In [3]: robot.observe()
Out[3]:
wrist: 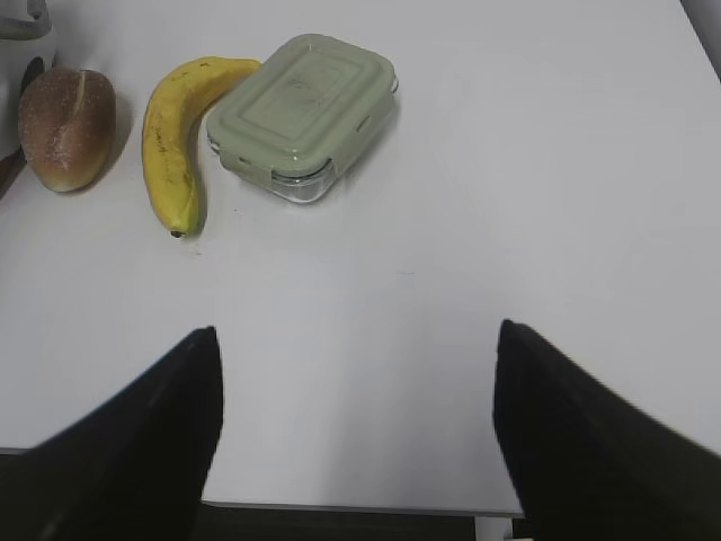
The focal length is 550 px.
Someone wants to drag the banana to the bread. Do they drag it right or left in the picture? Left
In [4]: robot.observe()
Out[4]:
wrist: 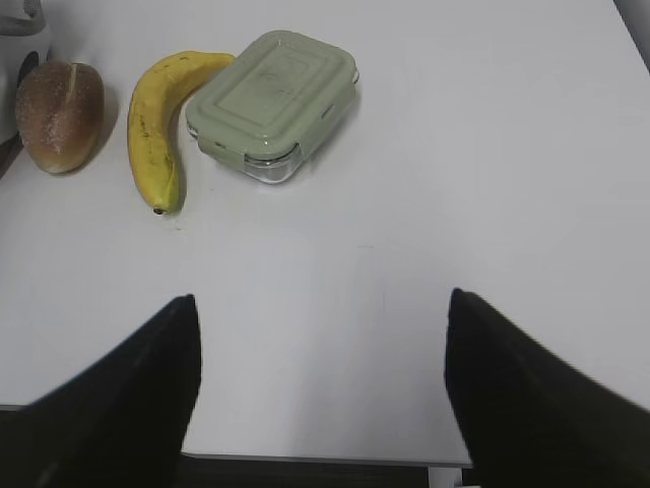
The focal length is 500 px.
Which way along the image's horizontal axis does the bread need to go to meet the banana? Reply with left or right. Right
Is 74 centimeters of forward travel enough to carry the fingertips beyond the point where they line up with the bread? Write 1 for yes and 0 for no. 1
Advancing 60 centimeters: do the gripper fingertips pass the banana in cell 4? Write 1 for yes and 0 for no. 1
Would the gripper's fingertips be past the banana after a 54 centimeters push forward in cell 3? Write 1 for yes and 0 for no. 1
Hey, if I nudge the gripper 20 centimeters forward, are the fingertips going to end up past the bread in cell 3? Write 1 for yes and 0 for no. 0
